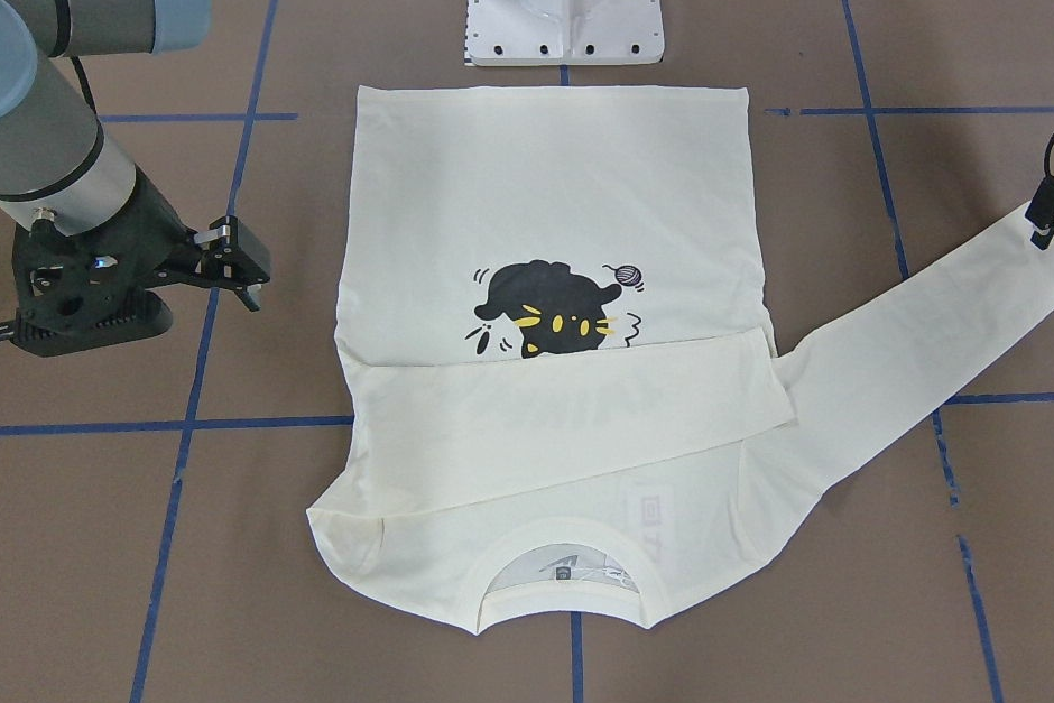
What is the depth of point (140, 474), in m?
0.786
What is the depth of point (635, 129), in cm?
99.3
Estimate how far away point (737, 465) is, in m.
0.812
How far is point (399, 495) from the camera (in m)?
0.773
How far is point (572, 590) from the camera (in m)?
0.754
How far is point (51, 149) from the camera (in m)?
0.425
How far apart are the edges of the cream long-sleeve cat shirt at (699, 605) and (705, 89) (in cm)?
63.5
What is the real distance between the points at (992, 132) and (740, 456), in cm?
56.8
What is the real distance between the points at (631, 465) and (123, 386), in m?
0.544
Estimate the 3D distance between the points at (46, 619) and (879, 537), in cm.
81.1
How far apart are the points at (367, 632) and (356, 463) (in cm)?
16.1
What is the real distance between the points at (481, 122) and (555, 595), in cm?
57.5
